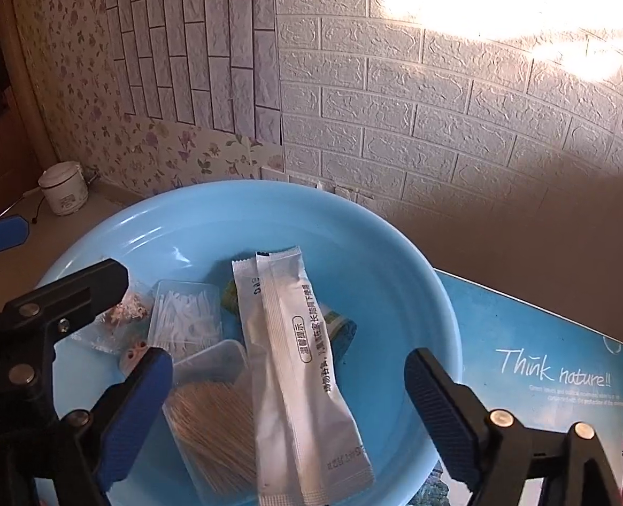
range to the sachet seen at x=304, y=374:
16.3 centimetres
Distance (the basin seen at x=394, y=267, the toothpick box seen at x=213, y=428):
14.8 centimetres
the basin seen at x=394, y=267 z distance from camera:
20.0 centimetres
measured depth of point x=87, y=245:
19.7 centimetres
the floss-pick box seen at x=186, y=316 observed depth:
22.3 centimetres
